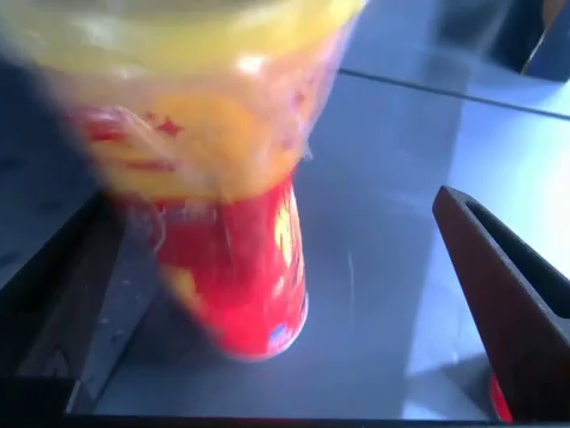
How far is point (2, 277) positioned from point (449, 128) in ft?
1.054

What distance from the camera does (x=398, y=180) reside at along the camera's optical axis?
303mm

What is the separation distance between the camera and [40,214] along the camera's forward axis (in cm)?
13.4

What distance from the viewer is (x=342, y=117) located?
343mm

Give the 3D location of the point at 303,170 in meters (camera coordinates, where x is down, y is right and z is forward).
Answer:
(-0.033, 0.013, 0.310)

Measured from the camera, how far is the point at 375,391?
0.214 meters

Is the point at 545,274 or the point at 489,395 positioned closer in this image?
the point at 545,274

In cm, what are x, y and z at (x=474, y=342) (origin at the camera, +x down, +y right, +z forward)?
(7.3, 10.6, 23.2)

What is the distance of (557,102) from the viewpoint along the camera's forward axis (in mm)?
347

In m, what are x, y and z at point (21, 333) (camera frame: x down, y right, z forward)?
(0.022, -0.048, 0.067)

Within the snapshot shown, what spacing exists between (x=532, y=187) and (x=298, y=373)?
214mm

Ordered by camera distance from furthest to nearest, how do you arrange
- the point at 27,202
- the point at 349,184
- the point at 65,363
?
the point at 349,184, the point at 27,202, the point at 65,363

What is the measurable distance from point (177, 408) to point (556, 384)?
0.590ft

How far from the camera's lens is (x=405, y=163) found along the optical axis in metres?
0.313

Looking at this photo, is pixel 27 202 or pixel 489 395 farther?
pixel 489 395

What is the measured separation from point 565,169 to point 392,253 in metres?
0.151

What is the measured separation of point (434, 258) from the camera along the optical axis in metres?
0.264

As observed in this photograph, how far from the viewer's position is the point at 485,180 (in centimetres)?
30.2

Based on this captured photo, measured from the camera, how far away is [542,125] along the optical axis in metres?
0.334

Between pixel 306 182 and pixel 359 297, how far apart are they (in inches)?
3.85

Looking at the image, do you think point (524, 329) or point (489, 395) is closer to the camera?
point (524, 329)

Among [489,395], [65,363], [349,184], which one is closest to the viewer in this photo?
[65,363]

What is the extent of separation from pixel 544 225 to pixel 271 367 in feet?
0.671
